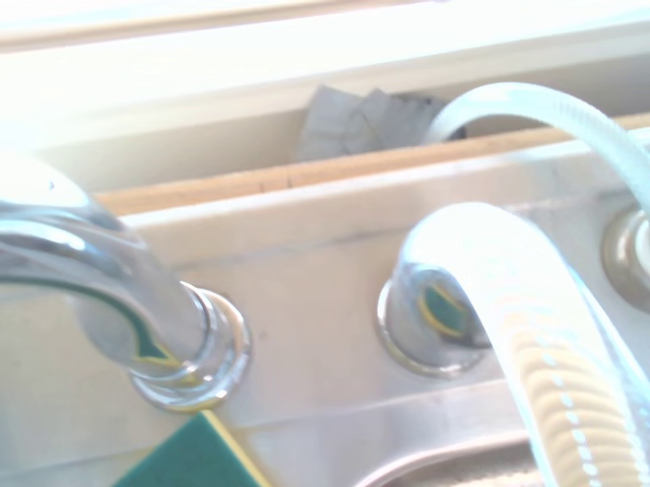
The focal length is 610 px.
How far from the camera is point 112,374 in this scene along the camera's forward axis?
0.267m

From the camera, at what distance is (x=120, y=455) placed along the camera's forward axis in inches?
10.19
